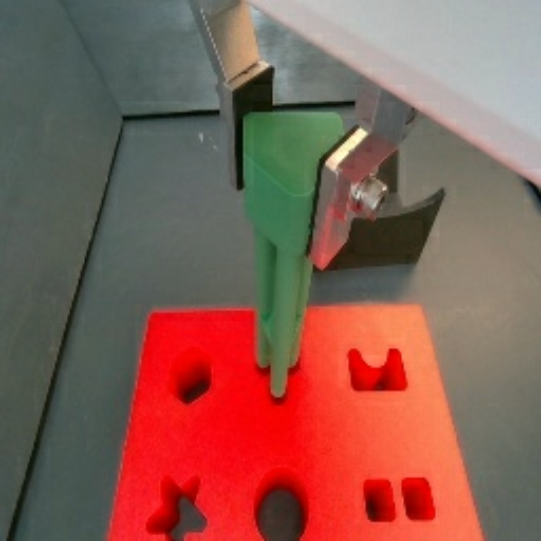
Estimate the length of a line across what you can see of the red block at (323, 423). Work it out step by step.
Physical size ≈ 22.7 cm
Endpoints: (129, 423), (451, 423)
Size in pixels = 451 − 129 = 322 px
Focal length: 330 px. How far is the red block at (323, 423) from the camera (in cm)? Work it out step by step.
Distance from the camera = focal length × physical size ÷ size in pixels = 330 × 22.7 ÷ 322 = 23.3 cm
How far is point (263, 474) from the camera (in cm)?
21.8
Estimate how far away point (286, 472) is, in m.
0.225
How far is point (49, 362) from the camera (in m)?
0.304
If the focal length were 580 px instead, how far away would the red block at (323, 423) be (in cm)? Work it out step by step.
Distance from the camera = focal length × physical size ÷ size in pixels = 580 × 22.7 ÷ 322 = 40.9 cm
